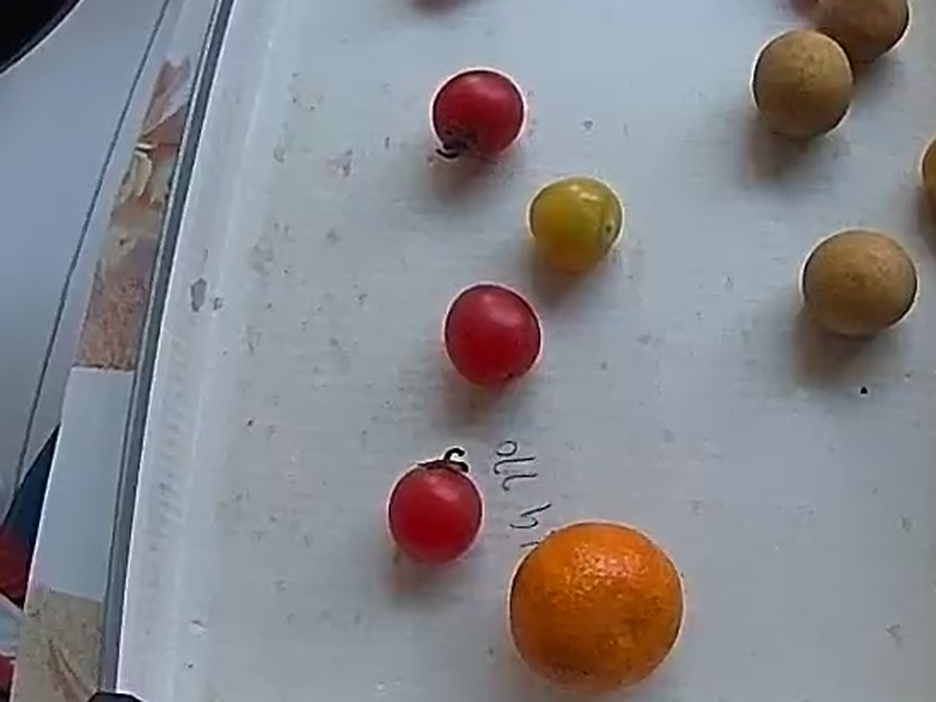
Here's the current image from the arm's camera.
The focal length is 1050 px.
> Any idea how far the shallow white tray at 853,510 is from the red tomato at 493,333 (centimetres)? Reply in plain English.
9.5 cm
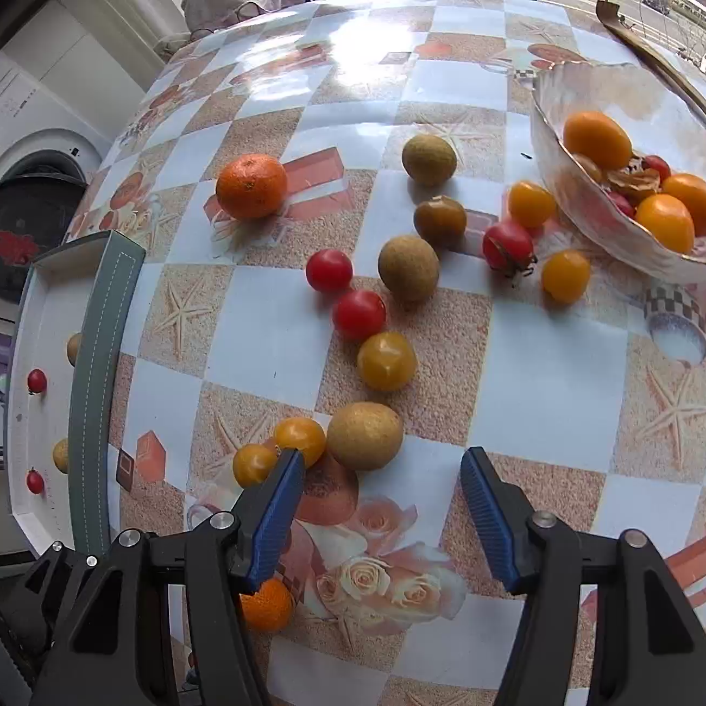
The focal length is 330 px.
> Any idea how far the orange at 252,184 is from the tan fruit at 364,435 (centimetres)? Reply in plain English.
12.8 cm
